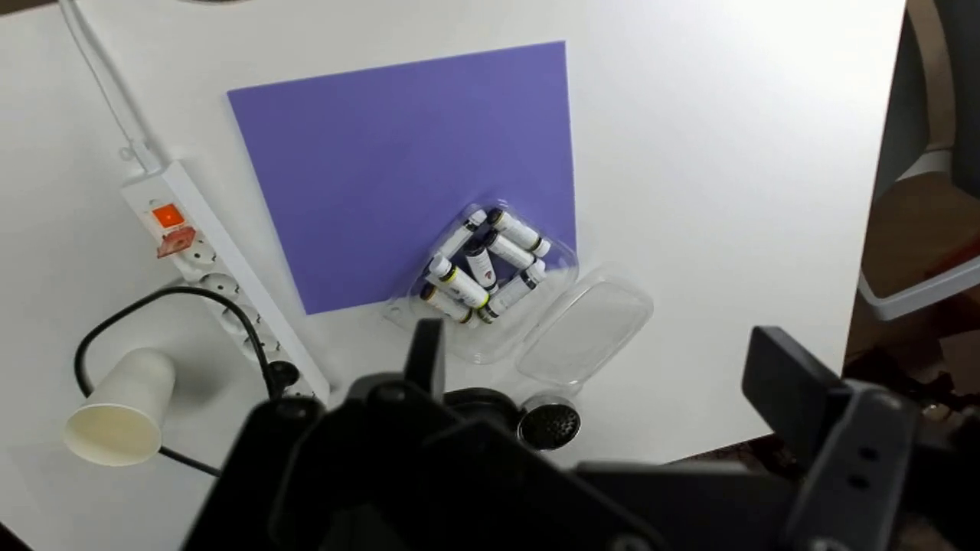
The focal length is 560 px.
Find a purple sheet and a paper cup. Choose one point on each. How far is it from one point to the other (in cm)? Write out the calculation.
Purple sheet: at (383, 153), depth: about 57.4 cm
Paper cup: at (126, 405), depth: about 55.1 cm
Difference across the image: about 35.4 cm
Depth difference = 57.4 - 55.1 = 2.3 cm
Straight-line distance = sqrt(difference across the image^2 + depth difference^2) = sqrt(35.4^2 + 2.3^2) = 35.5 cm
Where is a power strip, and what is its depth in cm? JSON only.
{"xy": [229, 268], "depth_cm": 56.9}
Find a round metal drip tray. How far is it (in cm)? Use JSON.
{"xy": [548, 424], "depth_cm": 78.9}
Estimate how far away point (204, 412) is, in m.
0.703
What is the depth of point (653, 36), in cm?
56.4
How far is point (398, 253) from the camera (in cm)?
63.5
